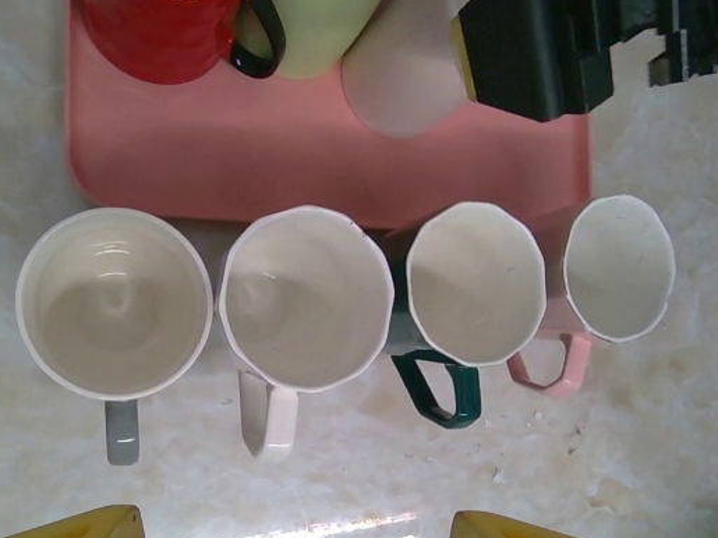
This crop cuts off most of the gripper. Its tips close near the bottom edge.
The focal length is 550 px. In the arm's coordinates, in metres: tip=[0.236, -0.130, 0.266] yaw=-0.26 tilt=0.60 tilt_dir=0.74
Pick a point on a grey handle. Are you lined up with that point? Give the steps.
Grey handle: pixel (121, 414)
Where the gripper would land if lowered straight down: (152, 405)
Offset right in the image ≈ -0.022 m
Offset up in the image ≈ 0.005 m
Image right, in the arm's axes = (cos(yaw), sin(yaw)) = (cos(-0.26), sin(-0.26)) = (0.966, -0.257)
Image up, in the arm's axes = (-sin(yaw), cos(yaw)) = (0.257, 0.966)
Move = offset right × image right + offset up × image up = -0.022 × (0.966, -0.257) + 0.005 × (0.257, 0.966) = (-0.020, 0.010) m
Goal = tip + move = (0.236, -0.130) + (-0.020, 0.010) = (0.216, -0.120) m
Distance to move = √((-0.020)² + 0.010²) = 0.022 m
Lined up (within 0.02 m)? 0.022 ≥ 0.02, so no
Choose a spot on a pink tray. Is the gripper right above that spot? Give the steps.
Pink tray: pixel (226, 145)
Where the gripper would land if lowered straight down: (152, 405)
Offset right in the image ≈ 0.042 m
Offset up in the image ≈ 0.163 m
Image right, in the arm's axes = (cos(yaw), sin(yaw)) = (cos(-0.26), sin(-0.26)) = (0.966, -0.257)
Image up, in the arm's axes = (-sin(yaw), cos(yaw)) = (0.257, 0.966)
Move = offset right × image right + offset up × image up = 0.042 × (0.966, -0.257) + 0.163 × (0.257, 0.966) = (0.082, 0.147) m
Goal = tip + move = (0.236, -0.130) + (0.082, 0.147) = (0.318, 0.017) m
Distance to move = √(0.082² + 0.147²) = 0.168 m
Lined up (within 0.02 m)? 0.168 ≥ 0.02, so no
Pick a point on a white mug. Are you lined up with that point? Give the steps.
White mug: pixel (115, 291)
Where the gripper would land if lowered straight down: (152, 405)
Offset right in the image ≈ -0.023 m
Offset up in the image ≈ 0.067 m
Image right, in the arm's axes = (cos(yaw), sin(yaw)) = (cos(-0.26), sin(-0.26)) = (0.966, -0.257)
Image up, in the arm's axes = (-sin(yaw), cos(yaw)) = (0.257, 0.966)
Move = offset right × image right + offset up × image up = -0.023 × (0.966, -0.257) + 0.067 × (0.257, 0.966) = (-0.005, 0.071) m
Goal = tip + move = (0.236, -0.130) + (-0.005, 0.071) = (0.231, -0.059) m
Distance to move = √((-0.005)² + 0.071²) = 0.071 m
Lined up (within 0.02 m)? 0.071 ≥ 0.02, so no
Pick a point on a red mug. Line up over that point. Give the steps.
Red mug: pixel (161, 38)
Where the gripper would land if lowered straight down: (152, 405)
Offset right in the image ≈ -0.005 m
Offset up in the image ≈ 0.197 m
Image right, in the arm's axes = (cos(yaw), sin(yaw)) = (cos(-0.26), sin(-0.26)) = (0.966, -0.257)
Image up, in the arm's axes = (-sin(yaw), cos(yaw)) = (0.257, 0.966)
Move = offset right × image right + offset up × image up = -0.005 × (0.966, -0.257) + 0.197 × (0.257, 0.966) = (0.046, 0.192) m
Goal = tip + move = (0.236, -0.130) + (0.046, 0.192) = (0.282, 0.062) m
Distance to move = √(0.046² + 0.192²) = 0.197 m
Lined up before moving (within 0.02 m)? 0.197 ≥ 0.02, so no
